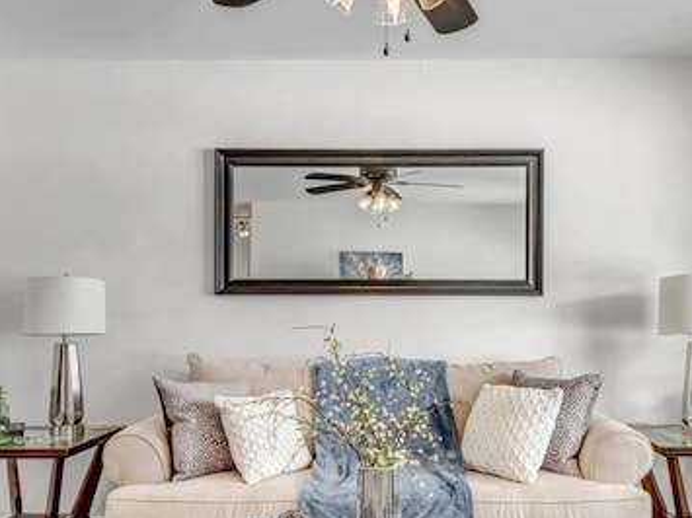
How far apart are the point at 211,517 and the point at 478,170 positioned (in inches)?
88.7

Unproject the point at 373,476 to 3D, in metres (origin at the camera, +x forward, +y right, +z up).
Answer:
(2.33, 0.07, -0.59)

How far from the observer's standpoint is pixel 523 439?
11.8 ft

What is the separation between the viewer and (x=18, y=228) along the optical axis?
464 cm

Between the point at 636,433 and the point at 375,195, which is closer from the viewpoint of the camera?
the point at 636,433

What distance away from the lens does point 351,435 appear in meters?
2.63

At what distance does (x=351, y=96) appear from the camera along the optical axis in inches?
182

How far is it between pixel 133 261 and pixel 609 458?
2.59 m

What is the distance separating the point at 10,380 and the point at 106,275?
0.75m

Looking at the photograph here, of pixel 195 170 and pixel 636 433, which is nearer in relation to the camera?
pixel 636 433

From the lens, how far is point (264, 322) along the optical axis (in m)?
4.55

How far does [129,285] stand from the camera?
4.59 meters

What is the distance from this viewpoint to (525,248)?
4.52 meters

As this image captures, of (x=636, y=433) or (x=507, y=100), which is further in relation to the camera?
(x=507, y=100)

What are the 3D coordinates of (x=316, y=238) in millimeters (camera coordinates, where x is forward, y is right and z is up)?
(4540, -151, 103)

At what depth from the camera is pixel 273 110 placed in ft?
15.2

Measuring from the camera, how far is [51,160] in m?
4.66

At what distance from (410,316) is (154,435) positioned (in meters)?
1.49

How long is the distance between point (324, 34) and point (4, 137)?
5.92 ft

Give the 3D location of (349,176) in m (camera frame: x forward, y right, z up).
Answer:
(4.56, 0.02, 0.43)

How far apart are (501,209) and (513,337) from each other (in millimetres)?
678
